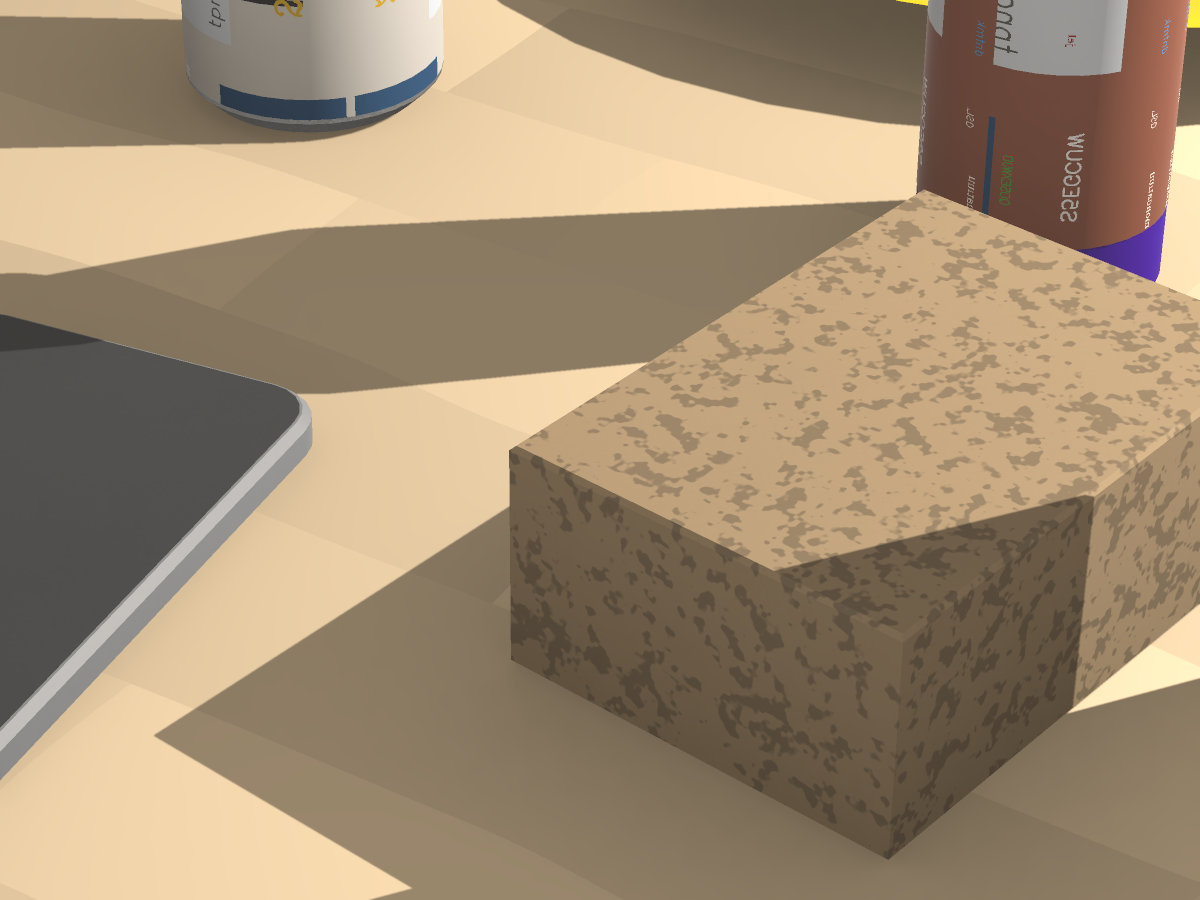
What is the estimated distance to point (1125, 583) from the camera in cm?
55.1

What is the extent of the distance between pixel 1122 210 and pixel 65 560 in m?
0.20

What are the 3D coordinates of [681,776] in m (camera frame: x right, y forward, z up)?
(0.012, 0.539, -0.050)

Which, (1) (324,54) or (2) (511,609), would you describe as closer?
(2) (511,609)

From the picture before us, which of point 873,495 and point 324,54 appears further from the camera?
point 324,54

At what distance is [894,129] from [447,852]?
240 millimetres

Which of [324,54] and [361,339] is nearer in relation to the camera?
[361,339]

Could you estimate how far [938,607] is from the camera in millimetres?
505

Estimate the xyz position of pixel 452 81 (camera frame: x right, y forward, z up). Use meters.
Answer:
(-0.031, 0.728, 0.076)

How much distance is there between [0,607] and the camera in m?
0.56

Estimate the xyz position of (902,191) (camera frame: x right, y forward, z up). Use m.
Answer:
(0.059, 0.691, 0.051)

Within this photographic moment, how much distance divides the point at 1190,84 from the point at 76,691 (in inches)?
11.57

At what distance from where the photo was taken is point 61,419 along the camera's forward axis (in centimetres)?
60.6

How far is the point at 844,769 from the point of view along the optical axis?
520mm

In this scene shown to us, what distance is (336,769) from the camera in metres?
0.54

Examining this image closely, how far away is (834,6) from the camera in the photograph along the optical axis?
0.76 m

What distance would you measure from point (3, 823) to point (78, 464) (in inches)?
3.34

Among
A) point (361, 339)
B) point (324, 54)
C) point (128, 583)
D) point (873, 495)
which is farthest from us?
point (324, 54)

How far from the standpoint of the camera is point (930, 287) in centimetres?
57.9

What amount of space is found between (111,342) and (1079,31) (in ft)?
0.59

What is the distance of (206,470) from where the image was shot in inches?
23.34

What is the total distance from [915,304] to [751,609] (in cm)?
7.9

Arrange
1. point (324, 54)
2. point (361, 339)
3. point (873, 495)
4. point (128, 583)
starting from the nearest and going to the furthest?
point (873, 495)
point (128, 583)
point (361, 339)
point (324, 54)
